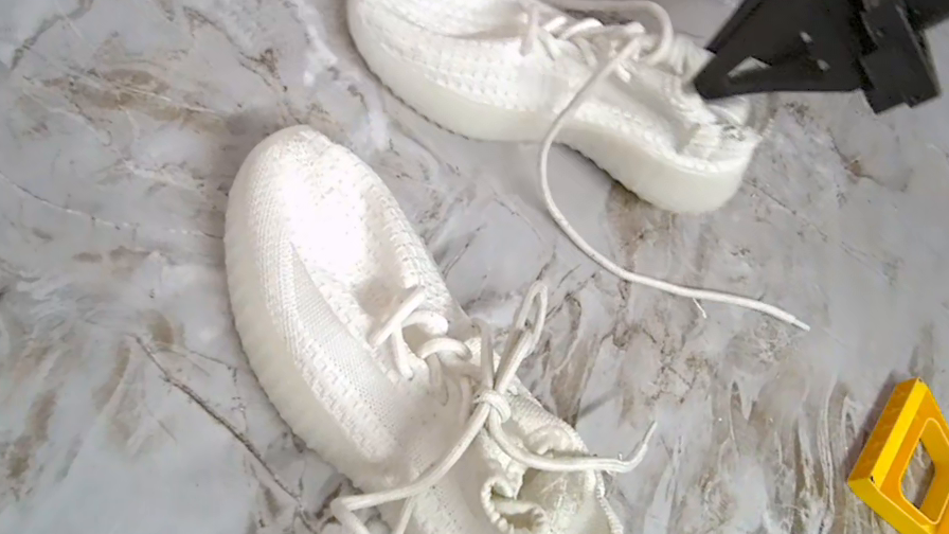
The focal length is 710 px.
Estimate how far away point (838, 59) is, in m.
0.33
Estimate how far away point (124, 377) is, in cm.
28.2
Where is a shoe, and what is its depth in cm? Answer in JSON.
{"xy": [386, 377], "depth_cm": 28.9}
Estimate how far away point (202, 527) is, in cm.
27.8
